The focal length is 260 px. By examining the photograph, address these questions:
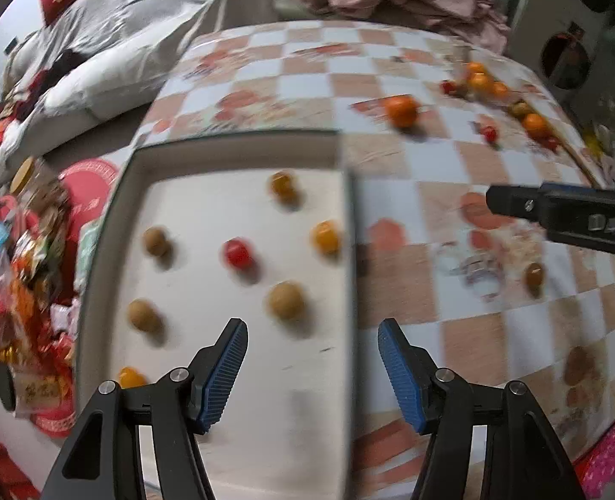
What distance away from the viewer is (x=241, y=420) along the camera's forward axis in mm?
150

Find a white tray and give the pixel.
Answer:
(208, 466)

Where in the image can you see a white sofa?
(110,62)

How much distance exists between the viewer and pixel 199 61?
34.4 centimetres

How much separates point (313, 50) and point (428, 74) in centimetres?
18.3

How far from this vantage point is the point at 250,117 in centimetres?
26.7

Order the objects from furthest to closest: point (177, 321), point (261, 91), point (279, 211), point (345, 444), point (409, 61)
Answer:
point (409, 61), point (261, 91), point (279, 211), point (177, 321), point (345, 444)

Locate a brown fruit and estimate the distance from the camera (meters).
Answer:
[534,276], 0.167 meters

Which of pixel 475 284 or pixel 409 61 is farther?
pixel 409 61

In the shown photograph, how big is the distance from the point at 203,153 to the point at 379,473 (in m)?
0.313

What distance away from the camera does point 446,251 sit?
19.8 centimetres

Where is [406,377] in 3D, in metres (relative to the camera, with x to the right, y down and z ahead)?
(0.034, 0.043, 0.077)

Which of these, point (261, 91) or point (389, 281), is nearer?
point (389, 281)

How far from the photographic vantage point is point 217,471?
5.23 inches

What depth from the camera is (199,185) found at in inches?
9.02

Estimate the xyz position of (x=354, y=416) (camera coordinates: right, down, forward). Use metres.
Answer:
(0.032, 0.116, 0.154)

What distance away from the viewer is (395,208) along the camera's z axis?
214 mm

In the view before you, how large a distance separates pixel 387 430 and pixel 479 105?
407 mm

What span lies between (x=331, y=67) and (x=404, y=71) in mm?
110

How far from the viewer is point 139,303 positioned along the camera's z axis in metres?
0.163
